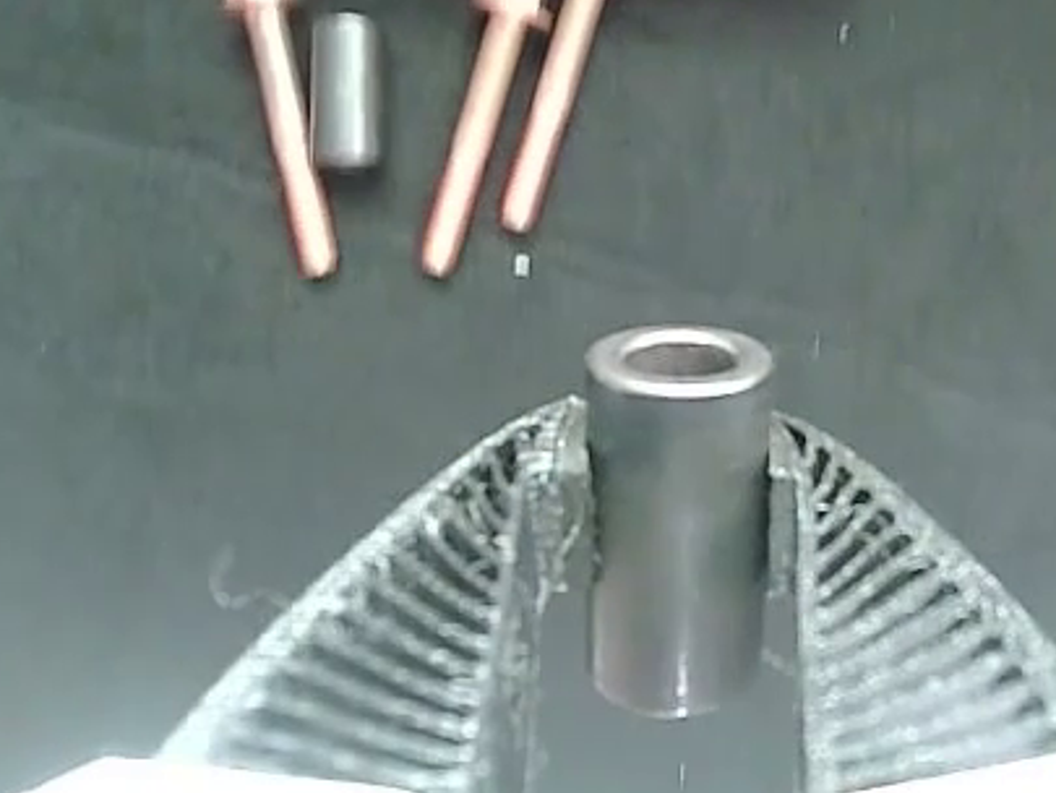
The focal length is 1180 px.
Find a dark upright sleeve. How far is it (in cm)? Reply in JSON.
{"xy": [676, 530], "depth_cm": 12.1}
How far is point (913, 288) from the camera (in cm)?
31.5
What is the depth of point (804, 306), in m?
0.32
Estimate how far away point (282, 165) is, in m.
0.31
